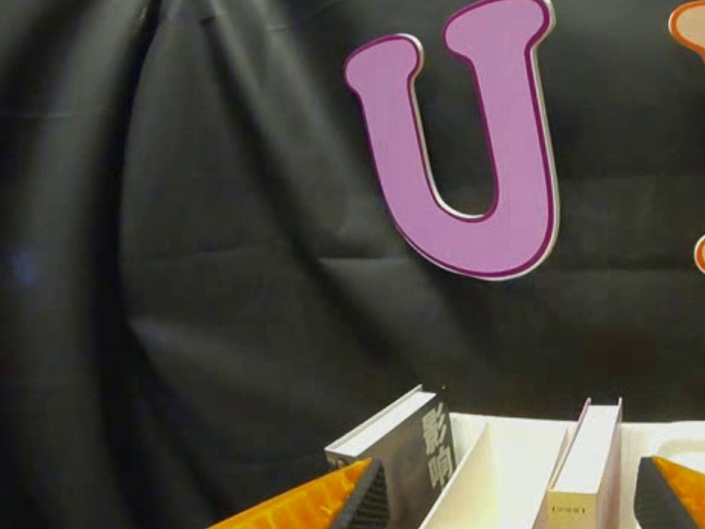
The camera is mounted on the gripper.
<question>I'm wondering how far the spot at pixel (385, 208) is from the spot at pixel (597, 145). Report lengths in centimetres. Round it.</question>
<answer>26 centimetres</answer>
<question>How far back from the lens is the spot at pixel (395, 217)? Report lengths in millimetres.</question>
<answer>567 millimetres</answer>
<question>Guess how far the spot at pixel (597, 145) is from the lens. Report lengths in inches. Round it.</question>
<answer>17 inches</answer>
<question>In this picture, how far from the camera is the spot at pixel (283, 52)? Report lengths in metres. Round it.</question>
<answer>0.61 metres</answer>
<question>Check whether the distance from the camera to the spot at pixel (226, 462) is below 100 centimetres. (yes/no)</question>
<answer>yes</answer>
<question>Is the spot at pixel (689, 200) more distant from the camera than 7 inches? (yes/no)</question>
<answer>yes</answer>
